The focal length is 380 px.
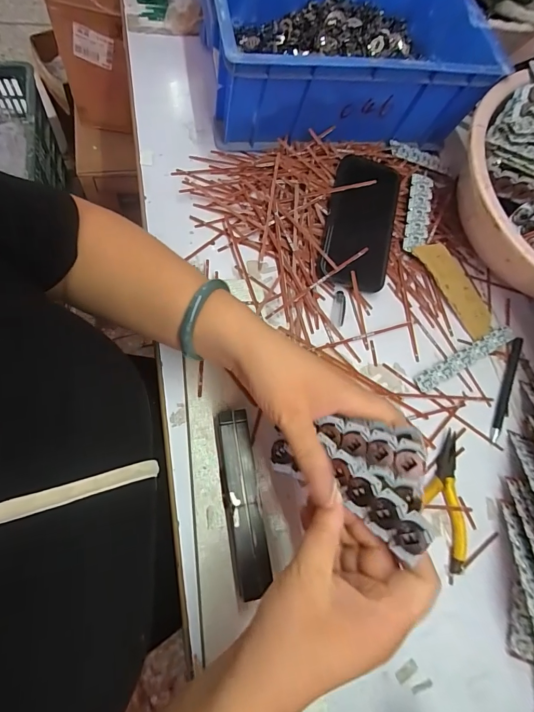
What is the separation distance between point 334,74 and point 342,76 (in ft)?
0.03

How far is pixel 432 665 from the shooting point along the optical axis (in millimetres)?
368

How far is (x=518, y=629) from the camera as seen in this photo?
0.39 meters

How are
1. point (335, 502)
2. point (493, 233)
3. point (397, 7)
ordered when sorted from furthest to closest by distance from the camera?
point (397, 7)
point (493, 233)
point (335, 502)

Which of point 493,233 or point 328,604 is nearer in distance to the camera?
point 328,604

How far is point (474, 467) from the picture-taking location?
427mm

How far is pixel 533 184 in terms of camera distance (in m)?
0.39

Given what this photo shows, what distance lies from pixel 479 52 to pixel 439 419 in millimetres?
471

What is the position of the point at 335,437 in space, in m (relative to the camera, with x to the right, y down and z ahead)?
(0.048, 0.054, 0.286)

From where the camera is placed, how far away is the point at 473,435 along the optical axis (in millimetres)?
435

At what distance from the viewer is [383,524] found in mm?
261

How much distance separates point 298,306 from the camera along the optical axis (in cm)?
42.5

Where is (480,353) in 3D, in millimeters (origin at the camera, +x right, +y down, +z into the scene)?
(244, -9, 461)

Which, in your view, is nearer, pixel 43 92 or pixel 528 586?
pixel 528 586

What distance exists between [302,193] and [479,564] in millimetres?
419

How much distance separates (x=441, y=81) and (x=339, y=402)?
410 millimetres

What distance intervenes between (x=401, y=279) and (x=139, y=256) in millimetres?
314

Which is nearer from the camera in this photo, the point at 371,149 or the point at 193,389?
the point at 193,389

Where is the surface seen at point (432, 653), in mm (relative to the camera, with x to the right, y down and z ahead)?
(137, 245, 371)

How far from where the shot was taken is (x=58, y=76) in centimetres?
108.0

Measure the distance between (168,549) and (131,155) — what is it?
0.86 m

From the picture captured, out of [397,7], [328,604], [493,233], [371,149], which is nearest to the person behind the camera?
[328,604]

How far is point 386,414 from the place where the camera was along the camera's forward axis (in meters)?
0.28
